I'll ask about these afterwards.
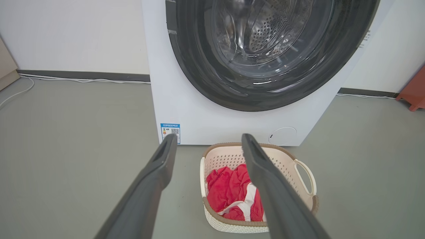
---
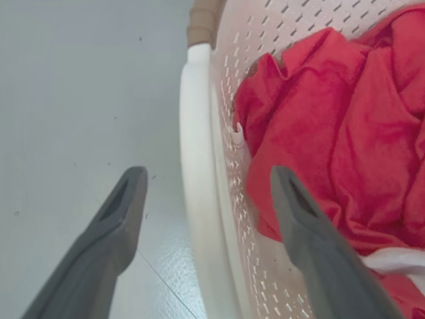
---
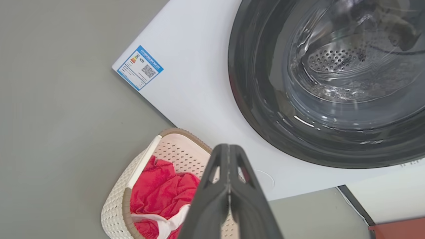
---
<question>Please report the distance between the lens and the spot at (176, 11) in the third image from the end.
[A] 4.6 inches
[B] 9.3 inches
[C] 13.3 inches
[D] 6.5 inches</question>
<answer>[C]</answer>
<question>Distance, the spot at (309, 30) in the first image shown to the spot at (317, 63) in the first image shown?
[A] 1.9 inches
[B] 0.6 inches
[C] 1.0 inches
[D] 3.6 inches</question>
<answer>[D]</answer>
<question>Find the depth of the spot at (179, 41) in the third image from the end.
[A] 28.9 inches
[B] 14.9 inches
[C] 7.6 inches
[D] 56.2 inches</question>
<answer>[B]</answer>
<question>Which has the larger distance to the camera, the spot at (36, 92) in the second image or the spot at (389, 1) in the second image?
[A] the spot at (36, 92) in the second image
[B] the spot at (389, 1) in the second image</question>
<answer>[A]</answer>
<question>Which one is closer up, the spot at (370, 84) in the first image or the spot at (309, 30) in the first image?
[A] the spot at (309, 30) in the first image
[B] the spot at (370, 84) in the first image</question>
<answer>[A]</answer>
